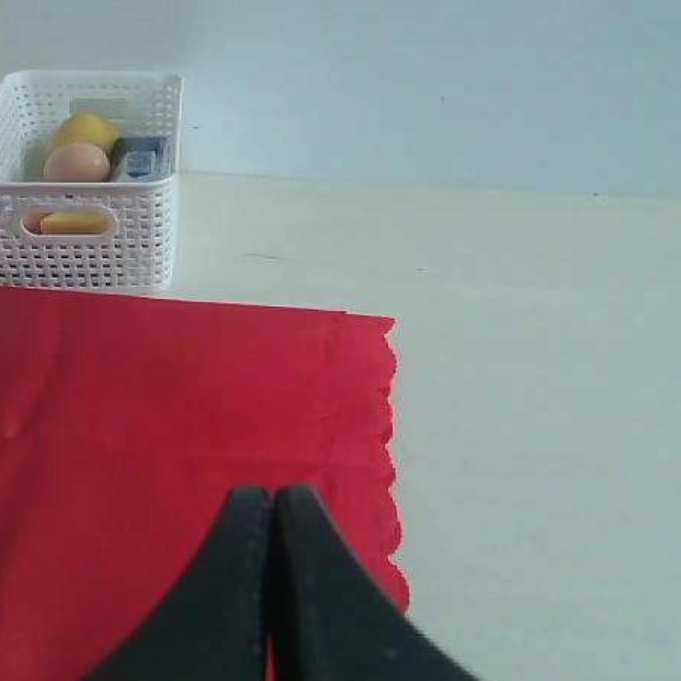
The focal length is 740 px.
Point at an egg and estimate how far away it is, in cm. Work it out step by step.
Location: (74, 162)
Edge pixels: (46, 162), (109, 162)
Apparent size = 109 − 46 = 63 px
Physical size ≈ 5.0 cm
Distance = focal length × physical size / apparent size = 740 × 5.0 / 63 = 58.7 cm
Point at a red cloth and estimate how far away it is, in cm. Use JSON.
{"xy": [97, 422], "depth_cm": 41.7}
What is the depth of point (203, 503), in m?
0.374
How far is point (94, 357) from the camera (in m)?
0.456
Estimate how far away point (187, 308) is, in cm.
48.5
